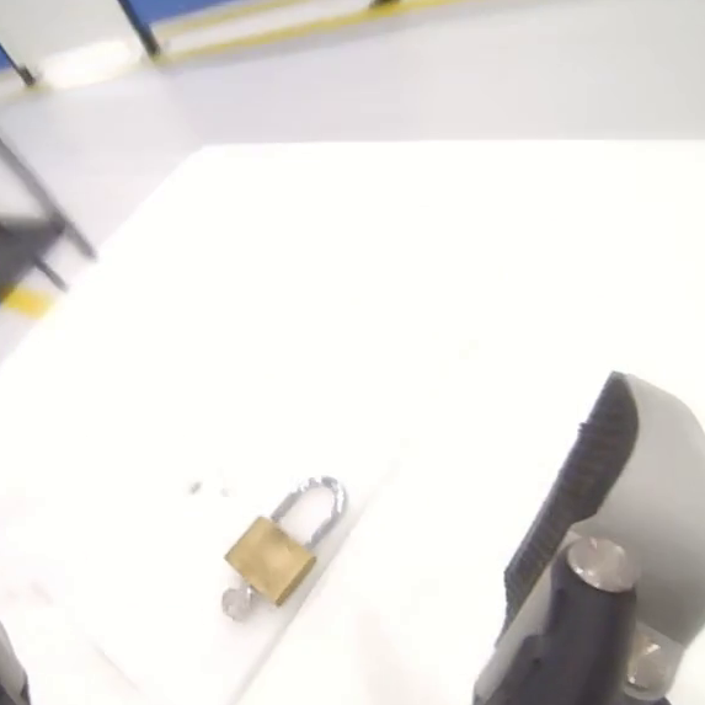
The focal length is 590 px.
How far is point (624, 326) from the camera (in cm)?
32.5
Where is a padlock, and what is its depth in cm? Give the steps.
Position in the image: (273, 565)
Opposite edges: (225, 612), (339, 482)
Size in the image = √((339 − 225)² + (612 − 482)²) = 173 px
Actual size ≈ 9.8 cm
Depth = focal length × actual size ÷ size in the image = 590 × 9.8 ÷ 173 = 33.4 cm
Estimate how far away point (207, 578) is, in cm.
35.1
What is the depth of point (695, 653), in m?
0.228
